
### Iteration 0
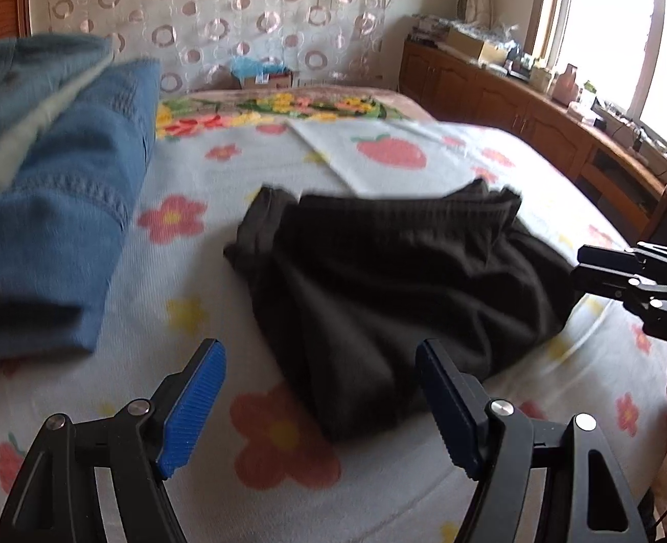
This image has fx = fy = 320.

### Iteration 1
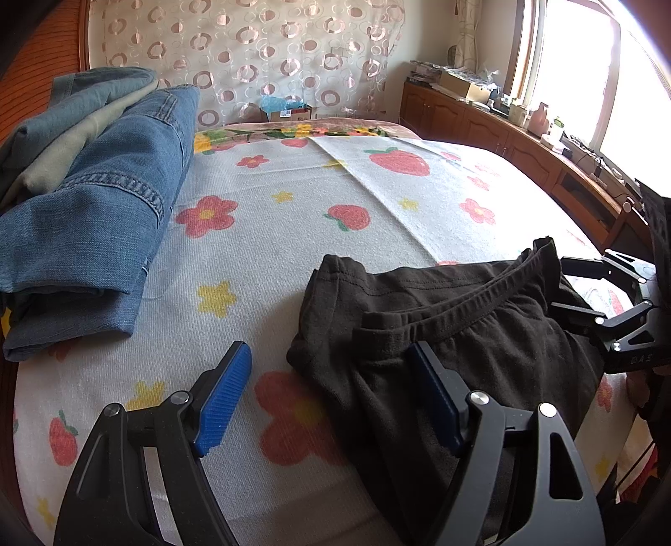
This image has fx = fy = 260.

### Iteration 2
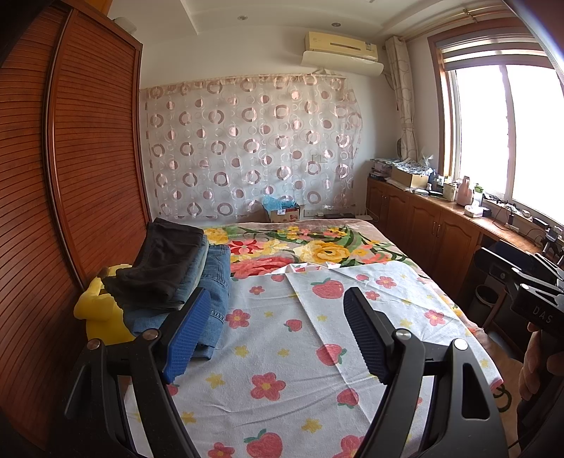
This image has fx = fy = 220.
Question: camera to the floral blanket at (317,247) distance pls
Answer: 119.9 centimeters

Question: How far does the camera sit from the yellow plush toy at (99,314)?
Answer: 40.1 centimeters

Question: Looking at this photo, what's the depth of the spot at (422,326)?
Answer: 33.5 centimeters

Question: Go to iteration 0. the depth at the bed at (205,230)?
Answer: 19.6 centimeters

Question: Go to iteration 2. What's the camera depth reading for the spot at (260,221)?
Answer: 215.6 centimeters

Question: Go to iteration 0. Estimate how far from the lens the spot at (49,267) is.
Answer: 9.3 centimeters

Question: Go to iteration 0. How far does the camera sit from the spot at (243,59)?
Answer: 148.7 centimeters

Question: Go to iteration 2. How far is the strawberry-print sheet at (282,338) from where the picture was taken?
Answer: 35.5 centimeters

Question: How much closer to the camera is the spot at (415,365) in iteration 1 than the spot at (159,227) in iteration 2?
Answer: 29.4 centimeters

